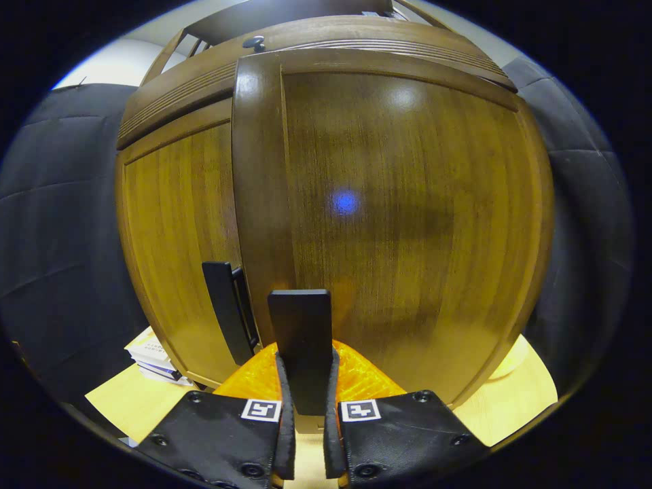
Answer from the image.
> From this vantage point, how far off is the point at (238,399)? Give it in inches.
2.5
> Depth to the point at (166,279), please. Give it in inches.
9.3
> The point at (193,106) vs the point at (236,119): is the first one farther from the camera? (Y/N)
Y.
> the depth at the point at (230,399)? Give it in inches.
2.4
